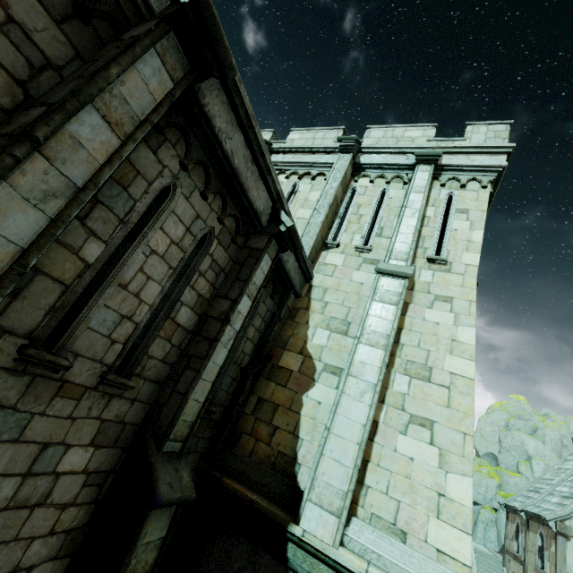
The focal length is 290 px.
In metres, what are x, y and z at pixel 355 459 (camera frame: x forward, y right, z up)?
(5.05, 1.22, -3.05)

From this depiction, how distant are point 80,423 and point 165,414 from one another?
105cm

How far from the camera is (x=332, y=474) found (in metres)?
5.01

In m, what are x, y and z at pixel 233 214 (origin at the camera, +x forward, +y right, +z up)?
(4.94, -0.92, 1.24)

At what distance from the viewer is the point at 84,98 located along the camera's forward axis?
231 cm

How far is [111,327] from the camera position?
3.46 metres

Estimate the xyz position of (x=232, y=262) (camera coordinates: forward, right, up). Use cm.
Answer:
(529, -100, 44)

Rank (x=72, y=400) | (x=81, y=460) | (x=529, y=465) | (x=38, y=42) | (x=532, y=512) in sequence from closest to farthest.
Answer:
(x=38, y=42)
(x=72, y=400)
(x=81, y=460)
(x=532, y=512)
(x=529, y=465)

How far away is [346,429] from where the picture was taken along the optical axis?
5363 mm

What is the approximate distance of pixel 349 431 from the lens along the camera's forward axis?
5.33 metres

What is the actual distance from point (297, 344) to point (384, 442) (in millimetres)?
2779

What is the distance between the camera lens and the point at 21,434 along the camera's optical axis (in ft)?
9.25

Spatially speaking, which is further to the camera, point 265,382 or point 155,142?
point 265,382

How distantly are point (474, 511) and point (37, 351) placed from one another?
40918 millimetres

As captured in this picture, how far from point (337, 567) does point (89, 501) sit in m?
3.72

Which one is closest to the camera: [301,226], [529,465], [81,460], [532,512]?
[81,460]

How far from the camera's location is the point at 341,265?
8219mm

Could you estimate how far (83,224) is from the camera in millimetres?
2959

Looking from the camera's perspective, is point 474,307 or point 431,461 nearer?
point 431,461

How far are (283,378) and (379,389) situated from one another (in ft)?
7.26

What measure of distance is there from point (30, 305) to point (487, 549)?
38.1 metres

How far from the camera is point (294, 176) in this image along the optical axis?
10.9 m

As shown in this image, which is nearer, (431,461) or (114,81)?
(114,81)
